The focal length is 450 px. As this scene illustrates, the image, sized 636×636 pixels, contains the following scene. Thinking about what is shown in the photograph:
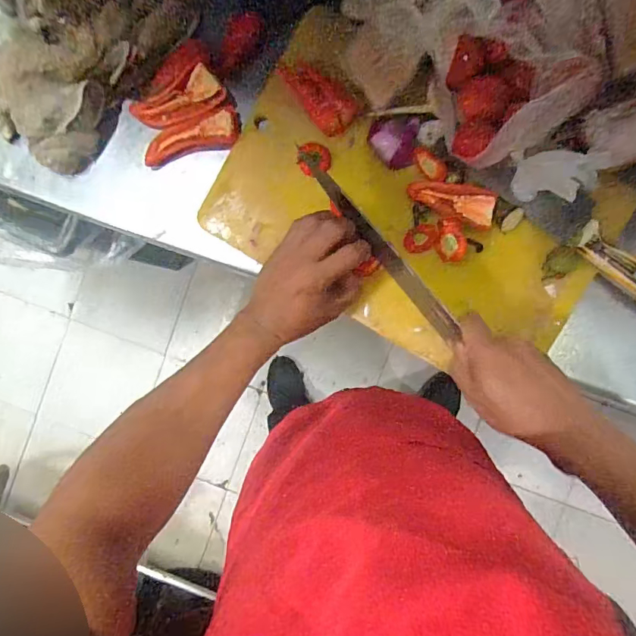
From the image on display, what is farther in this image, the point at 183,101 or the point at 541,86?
the point at 183,101

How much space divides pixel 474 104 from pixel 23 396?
134.0 cm

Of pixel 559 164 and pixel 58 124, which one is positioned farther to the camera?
pixel 58 124

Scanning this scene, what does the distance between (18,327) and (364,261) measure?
1.211m

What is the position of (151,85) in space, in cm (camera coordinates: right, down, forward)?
(-15.4, -21.5, 42.9)

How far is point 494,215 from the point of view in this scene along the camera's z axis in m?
0.411

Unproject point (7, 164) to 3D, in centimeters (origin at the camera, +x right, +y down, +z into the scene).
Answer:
(-30.8, -15.2, 45.8)

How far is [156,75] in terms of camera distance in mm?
427

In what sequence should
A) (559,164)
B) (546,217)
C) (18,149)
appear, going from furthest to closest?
(18,149) → (546,217) → (559,164)

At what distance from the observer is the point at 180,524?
1.209 meters

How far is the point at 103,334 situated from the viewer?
1329mm

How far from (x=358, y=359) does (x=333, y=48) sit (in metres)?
0.884

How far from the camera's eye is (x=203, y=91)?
42.8 centimetres

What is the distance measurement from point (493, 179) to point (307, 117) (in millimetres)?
179

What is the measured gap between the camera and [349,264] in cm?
38.6

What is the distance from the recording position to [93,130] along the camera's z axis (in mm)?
433

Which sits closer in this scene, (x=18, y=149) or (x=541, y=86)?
(x=541, y=86)

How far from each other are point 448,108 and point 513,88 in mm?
56

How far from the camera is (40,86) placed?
1.349ft

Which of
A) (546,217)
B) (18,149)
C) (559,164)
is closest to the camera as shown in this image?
(559,164)

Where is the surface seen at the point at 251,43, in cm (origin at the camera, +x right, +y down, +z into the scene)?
(-6.1, -25.1, 42.4)

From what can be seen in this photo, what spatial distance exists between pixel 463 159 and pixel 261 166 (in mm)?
186

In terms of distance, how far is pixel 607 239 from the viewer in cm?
40.2
